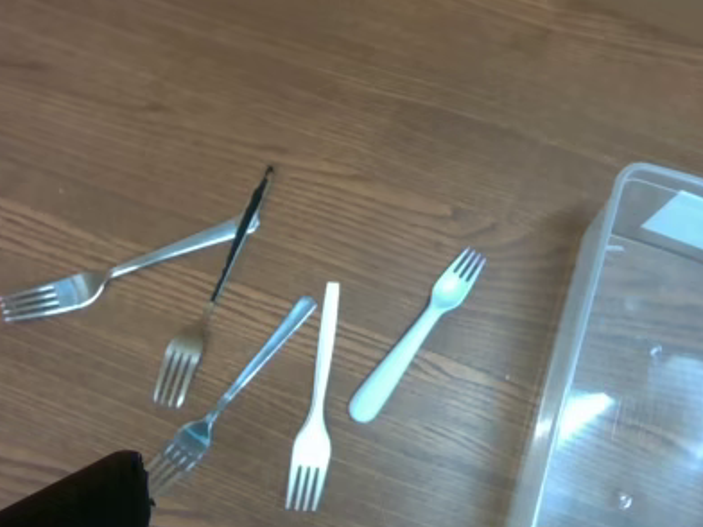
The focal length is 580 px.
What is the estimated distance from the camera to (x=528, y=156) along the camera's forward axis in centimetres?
49.8

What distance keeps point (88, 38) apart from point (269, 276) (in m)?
0.274

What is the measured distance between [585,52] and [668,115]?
97 millimetres

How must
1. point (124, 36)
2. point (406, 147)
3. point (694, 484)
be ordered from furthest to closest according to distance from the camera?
point (124, 36) > point (406, 147) > point (694, 484)

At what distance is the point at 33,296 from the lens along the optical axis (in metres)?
0.474

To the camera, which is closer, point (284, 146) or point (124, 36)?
point (284, 146)

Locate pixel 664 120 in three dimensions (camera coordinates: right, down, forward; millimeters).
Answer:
(288, -132, 504)

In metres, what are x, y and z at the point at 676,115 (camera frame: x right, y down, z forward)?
(0.302, -0.138, 0.506)

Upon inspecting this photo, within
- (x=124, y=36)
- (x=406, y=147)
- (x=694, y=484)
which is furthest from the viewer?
(x=124, y=36)

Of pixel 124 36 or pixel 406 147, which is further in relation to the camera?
pixel 124 36

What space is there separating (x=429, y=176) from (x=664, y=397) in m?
0.263

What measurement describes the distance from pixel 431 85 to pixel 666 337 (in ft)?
0.978

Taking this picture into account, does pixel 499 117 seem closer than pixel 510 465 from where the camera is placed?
No

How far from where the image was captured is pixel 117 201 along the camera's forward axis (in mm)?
496

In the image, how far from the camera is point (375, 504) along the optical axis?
0.416 meters

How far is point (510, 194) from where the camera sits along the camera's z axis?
0.487 m

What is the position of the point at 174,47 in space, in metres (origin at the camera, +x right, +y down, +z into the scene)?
(-0.152, -0.190, 0.540)

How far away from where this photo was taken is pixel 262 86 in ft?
1.726

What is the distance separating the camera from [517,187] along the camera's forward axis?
1.603ft

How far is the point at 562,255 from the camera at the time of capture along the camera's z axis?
1.537ft

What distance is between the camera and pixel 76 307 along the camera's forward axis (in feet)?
1.541

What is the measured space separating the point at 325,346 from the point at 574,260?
21.6cm

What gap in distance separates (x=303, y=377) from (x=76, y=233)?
8.38 inches
